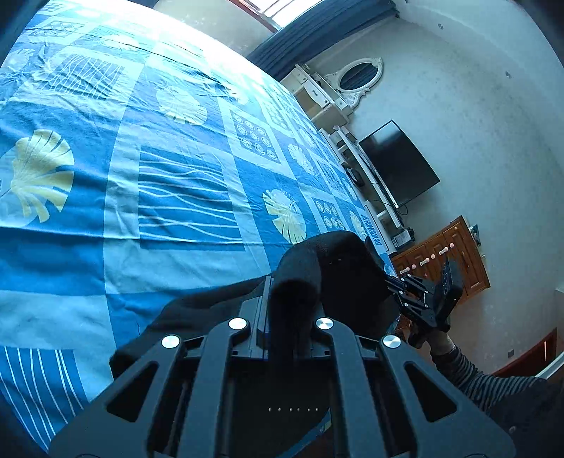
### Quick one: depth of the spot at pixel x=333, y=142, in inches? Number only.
86.9

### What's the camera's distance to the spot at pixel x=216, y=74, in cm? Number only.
56.7

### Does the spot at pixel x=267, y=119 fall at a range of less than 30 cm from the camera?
no

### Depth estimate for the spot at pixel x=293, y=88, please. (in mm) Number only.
2495

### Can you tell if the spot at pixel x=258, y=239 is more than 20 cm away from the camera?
yes

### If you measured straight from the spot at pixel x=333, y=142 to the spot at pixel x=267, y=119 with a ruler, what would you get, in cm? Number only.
174.6

